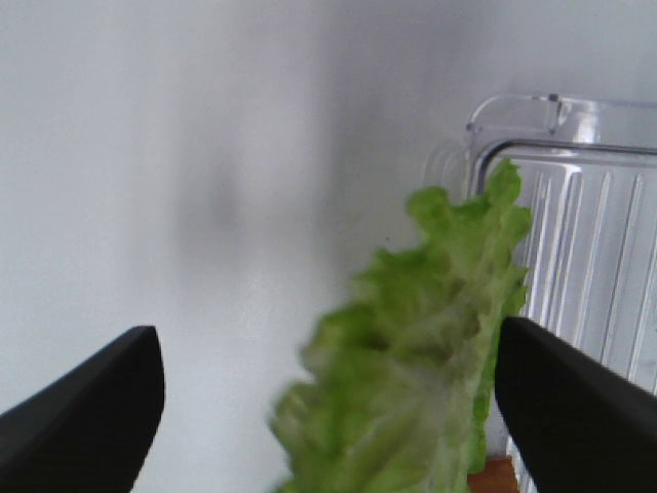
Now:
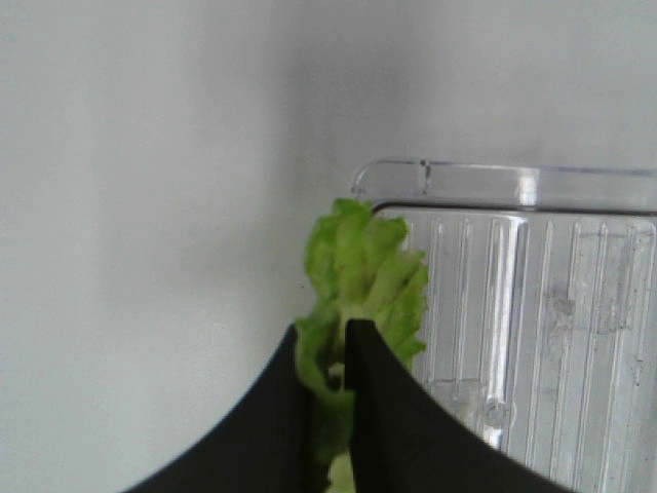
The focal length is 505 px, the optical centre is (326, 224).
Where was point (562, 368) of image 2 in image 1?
out of view
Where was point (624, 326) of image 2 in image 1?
out of view
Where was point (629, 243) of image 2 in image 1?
out of view
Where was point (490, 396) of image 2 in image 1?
hidden
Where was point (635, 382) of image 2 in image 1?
out of view
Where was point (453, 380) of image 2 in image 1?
hidden
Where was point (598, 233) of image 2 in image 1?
out of view
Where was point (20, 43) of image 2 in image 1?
out of view
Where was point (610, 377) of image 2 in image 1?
out of view
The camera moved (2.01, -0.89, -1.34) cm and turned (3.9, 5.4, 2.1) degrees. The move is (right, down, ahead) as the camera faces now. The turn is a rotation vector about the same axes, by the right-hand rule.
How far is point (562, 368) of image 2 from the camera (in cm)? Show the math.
Same point in image 1: out of view, so can't triangulate
Depth by eye ~ 20.4 cm
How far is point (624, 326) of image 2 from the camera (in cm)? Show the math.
Same point in image 1: out of view, so can't triangulate
Depth by eye ~ 20.5 cm
